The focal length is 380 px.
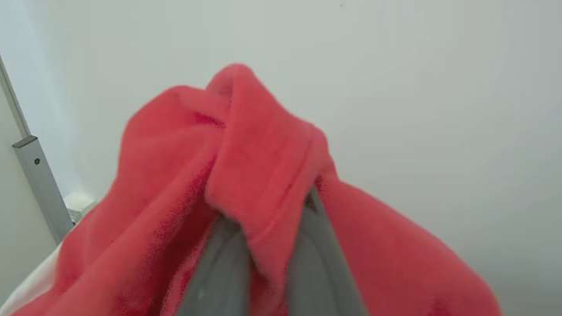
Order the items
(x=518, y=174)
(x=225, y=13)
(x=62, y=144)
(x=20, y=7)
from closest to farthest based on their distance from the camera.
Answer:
(x=518, y=174) < (x=225, y=13) < (x=20, y=7) < (x=62, y=144)

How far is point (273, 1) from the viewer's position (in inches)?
19.67

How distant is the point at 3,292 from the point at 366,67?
81.5 cm

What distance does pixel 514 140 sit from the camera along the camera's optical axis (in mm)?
446

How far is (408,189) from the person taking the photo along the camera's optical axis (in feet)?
1.736

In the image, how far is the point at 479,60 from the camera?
427 millimetres

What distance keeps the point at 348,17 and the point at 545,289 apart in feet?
1.439

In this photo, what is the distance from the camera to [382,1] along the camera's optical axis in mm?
443

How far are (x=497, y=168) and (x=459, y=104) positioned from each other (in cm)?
9.4

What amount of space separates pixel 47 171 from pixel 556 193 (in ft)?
2.892

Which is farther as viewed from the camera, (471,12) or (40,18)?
(40,18)

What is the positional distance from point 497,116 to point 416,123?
0.090 m

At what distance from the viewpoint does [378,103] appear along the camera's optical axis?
1.629 feet

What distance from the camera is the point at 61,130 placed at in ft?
2.635

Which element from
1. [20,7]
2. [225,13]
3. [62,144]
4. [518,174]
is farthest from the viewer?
[62,144]

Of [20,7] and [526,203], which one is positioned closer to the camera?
[526,203]

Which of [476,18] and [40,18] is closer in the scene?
[476,18]

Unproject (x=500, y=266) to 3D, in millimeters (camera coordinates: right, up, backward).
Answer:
(297, -147, -518)

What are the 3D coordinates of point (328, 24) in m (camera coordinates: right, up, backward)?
(0.061, 0.172, -0.481)

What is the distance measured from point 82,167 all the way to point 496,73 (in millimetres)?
825

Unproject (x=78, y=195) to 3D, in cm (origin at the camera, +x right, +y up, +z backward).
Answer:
(-46.8, -8.7, -85.7)

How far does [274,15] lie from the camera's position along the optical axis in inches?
19.95

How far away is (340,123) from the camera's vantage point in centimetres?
53.1
